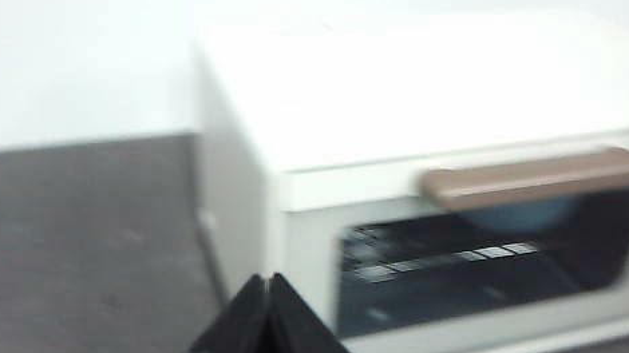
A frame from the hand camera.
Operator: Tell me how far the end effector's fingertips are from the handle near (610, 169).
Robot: ~28.0 centimeters
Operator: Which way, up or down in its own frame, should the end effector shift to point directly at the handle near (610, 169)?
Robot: down
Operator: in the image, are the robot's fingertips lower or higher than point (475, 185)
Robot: lower
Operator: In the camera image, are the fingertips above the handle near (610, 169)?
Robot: no
